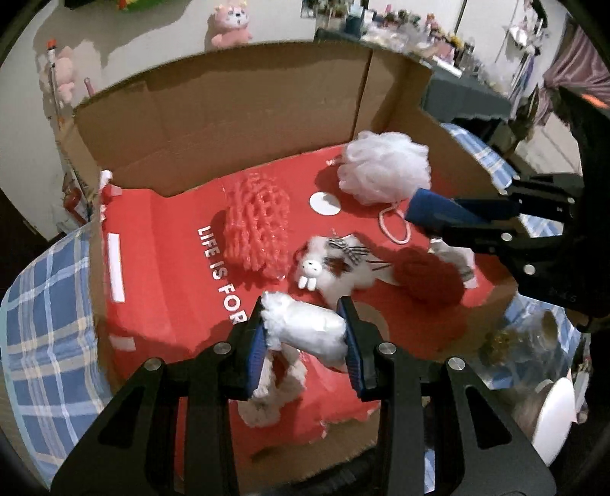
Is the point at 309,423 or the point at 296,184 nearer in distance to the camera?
the point at 309,423

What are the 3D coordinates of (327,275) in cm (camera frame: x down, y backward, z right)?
(2.3, -17.2, 1.8)

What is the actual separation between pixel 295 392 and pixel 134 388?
0.342ft

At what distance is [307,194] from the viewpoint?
233 mm

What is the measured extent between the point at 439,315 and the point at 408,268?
0.06m

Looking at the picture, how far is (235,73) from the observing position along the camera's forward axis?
0.484ft

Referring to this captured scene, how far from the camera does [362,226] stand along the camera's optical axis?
22.1 centimetres

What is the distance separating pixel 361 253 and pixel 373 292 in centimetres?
3.4

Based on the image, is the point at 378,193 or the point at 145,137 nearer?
the point at 145,137

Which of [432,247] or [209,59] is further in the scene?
[432,247]

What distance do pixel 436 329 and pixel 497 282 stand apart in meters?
0.11

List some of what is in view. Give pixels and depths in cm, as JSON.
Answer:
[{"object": "cardboard box", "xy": [236, 111], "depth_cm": 17.9}, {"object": "white fluffy wad", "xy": [305, 330], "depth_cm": 9.4}]

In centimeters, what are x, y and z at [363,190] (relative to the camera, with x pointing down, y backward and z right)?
(-4.9, -20.8, 5.6)

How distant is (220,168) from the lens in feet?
0.73

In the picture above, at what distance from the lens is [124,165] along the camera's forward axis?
0.15 m

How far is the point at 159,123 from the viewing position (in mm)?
148

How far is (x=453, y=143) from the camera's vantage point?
209 millimetres

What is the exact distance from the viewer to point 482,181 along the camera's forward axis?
0.20 m
